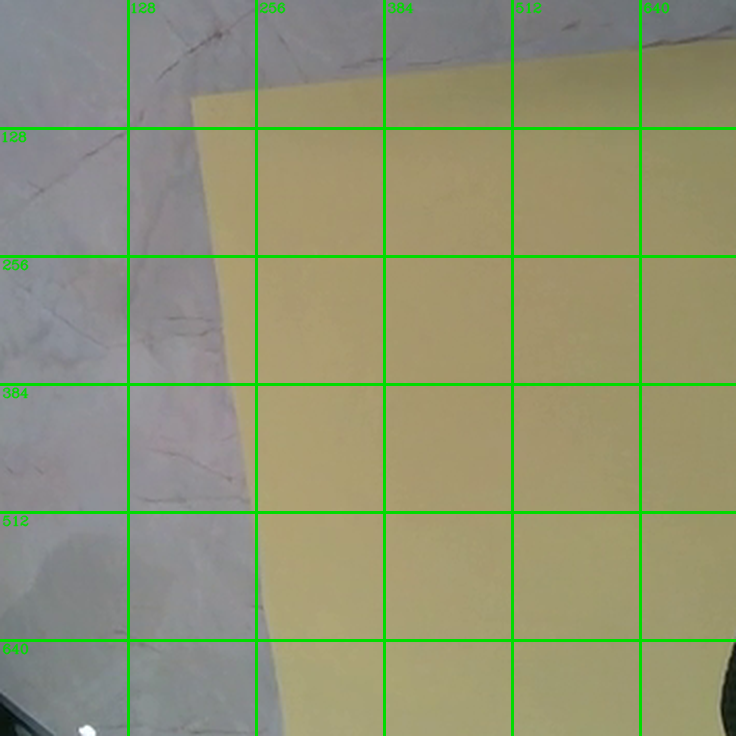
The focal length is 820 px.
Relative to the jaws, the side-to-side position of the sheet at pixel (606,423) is four centimetres to the right.
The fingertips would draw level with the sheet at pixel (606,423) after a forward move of five centimetres.
